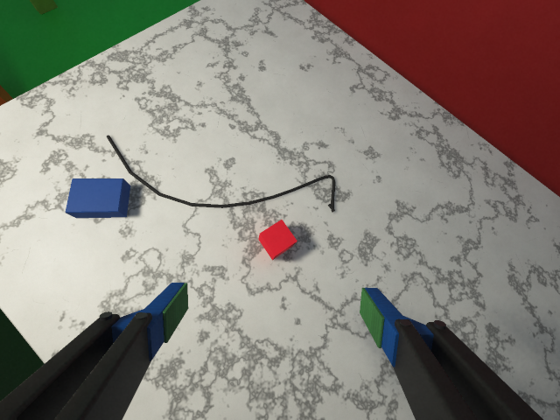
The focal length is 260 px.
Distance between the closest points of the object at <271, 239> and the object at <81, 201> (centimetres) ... 16 centimeters
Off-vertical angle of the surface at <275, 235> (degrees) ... 90 degrees
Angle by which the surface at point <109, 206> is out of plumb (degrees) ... 90 degrees
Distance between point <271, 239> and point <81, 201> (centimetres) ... 21 centimeters
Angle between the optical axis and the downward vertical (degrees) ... 20 degrees
